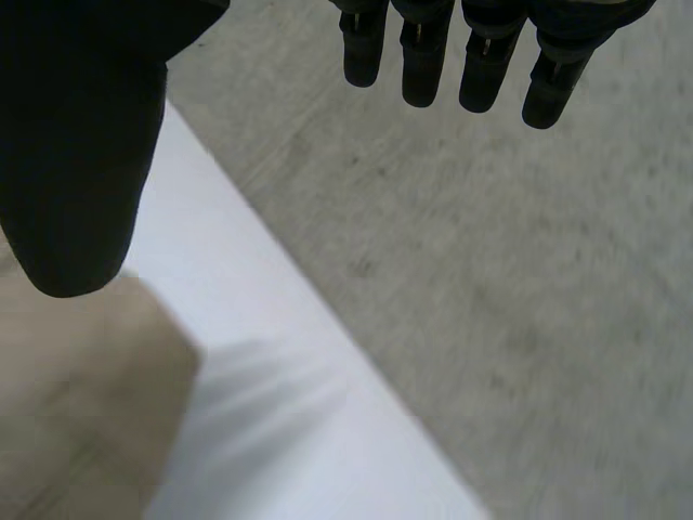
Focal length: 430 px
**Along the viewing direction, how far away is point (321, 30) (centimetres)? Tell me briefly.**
About 56.5 cm from the camera.

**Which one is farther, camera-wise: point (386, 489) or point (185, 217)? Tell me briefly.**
Point (185, 217) sits farther back.

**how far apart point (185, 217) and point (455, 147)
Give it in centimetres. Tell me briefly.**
roughly 31.3 cm

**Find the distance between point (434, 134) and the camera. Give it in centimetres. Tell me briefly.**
I'd estimate 50.9 cm.

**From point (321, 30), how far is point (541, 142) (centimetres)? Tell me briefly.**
It's about 31.9 cm.

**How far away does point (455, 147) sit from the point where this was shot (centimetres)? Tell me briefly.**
Estimated at 50.0 cm.

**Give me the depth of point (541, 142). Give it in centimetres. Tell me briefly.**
It's about 46.5 cm away.

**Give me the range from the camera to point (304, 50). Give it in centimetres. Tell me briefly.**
That's 57.4 cm.

